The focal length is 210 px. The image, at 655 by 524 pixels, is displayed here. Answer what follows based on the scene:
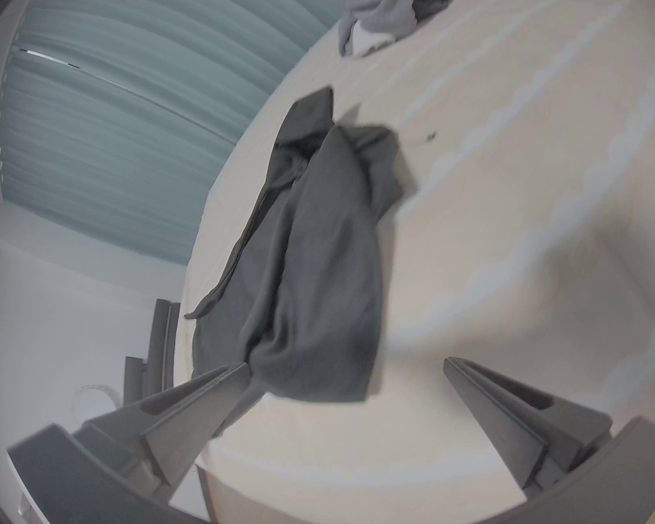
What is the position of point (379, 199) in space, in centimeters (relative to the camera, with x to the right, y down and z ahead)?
(3.8, -4.6, 14.9)

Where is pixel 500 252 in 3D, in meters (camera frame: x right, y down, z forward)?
(0.085, -0.005, 0.084)

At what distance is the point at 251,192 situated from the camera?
41.9 centimetres

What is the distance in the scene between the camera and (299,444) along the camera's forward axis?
138 mm

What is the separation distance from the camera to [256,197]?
0.378m

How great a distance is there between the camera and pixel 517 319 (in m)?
0.071

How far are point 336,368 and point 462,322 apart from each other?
0.275ft

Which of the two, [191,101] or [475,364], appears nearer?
[475,364]

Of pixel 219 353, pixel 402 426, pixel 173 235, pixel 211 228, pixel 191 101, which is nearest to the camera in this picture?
pixel 402 426

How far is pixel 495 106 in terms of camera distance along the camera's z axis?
9.5 centimetres

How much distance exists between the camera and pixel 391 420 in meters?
0.098

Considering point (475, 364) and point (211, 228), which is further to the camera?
point (211, 228)

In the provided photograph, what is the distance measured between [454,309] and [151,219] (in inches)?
93.06

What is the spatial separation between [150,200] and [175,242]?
558 mm

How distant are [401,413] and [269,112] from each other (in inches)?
35.34

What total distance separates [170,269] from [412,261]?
8.984 ft

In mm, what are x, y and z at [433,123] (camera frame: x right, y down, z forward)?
(81, -107, 132)

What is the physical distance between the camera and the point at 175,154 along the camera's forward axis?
1272 mm

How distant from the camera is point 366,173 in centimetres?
16.4

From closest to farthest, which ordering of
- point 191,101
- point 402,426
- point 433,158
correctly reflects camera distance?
1. point 402,426
2. point 433,158
3. point 191,101

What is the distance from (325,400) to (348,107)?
1.036 ft

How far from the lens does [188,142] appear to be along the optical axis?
1.239 meters

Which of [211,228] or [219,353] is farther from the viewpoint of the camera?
[211,228]
